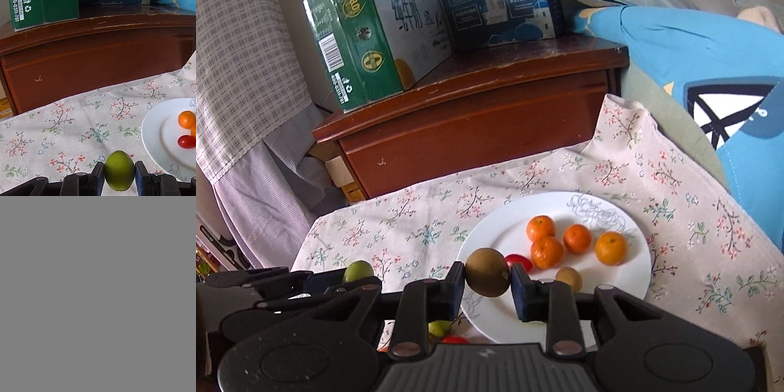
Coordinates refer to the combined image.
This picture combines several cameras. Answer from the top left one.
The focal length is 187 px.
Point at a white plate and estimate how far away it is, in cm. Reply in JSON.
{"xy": [155, 138], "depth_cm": 28.6}
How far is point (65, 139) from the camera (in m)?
0.297
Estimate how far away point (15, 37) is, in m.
0.241
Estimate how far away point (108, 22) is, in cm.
29.2
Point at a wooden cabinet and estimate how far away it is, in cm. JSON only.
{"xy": [96, 53], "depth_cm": 33.8}
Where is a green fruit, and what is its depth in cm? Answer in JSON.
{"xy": [119, 170], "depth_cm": 14.0}
